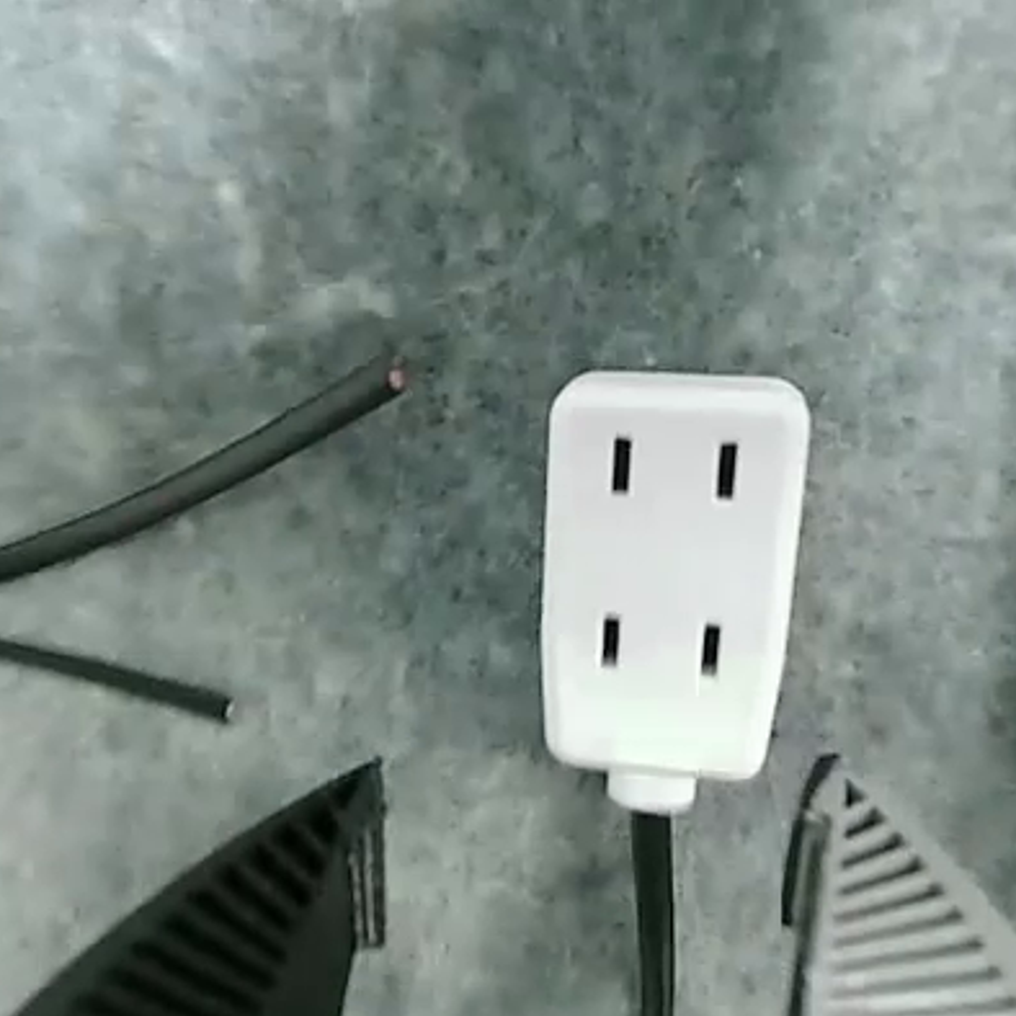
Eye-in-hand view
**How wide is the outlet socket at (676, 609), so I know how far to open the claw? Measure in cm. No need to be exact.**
3 cm.

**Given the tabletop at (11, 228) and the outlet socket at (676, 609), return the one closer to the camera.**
The outlet socket.

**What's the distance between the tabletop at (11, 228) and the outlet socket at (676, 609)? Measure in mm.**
109 mm.

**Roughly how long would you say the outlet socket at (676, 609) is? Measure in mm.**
48 mm.

